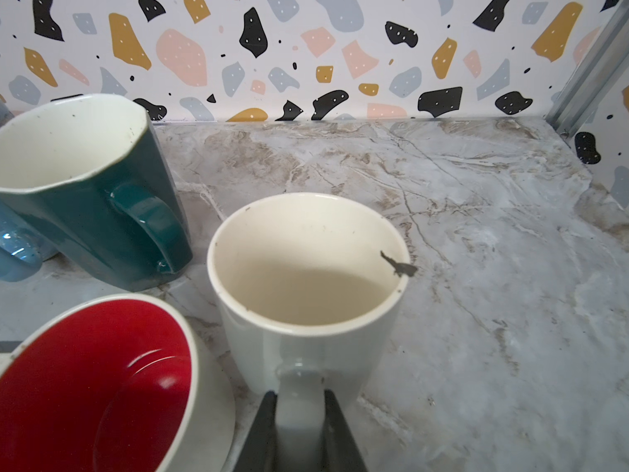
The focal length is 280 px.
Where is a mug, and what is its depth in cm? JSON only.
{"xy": [71, 163], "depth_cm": 18.2}
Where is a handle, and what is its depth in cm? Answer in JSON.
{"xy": [149, 211], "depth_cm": 13.6}
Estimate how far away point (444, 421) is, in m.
0.169
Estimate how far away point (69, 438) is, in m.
0.140
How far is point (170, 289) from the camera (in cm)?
22.3
